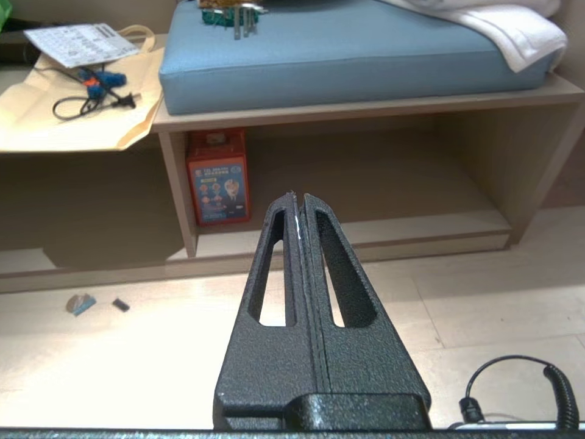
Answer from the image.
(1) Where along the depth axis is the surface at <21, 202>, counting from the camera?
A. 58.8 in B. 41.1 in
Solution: B.
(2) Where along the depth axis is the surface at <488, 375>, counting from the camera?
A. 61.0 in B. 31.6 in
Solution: B.
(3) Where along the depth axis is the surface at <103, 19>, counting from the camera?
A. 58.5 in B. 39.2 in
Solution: B.
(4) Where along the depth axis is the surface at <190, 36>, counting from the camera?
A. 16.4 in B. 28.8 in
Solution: B.
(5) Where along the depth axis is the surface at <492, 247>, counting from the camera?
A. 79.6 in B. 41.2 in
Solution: B.
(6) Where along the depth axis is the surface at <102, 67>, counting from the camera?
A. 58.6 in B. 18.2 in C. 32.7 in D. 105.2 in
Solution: C.
